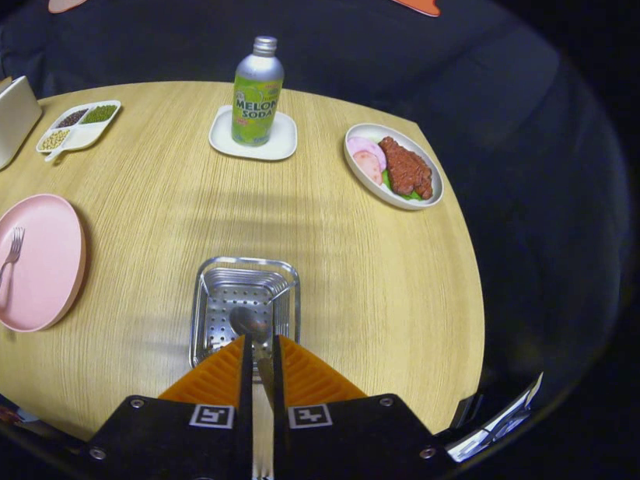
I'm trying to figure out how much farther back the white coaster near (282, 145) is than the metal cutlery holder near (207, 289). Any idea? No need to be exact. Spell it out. one hundred thirty-nine millimetres
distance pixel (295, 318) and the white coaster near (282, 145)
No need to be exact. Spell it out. two hundred ninety-two millimetres
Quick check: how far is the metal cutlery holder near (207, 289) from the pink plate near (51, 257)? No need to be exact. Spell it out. two hundred fifteen millimetres
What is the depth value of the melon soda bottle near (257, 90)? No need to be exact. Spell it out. two hundred fifty millimetres
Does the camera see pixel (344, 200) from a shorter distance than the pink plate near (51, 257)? no
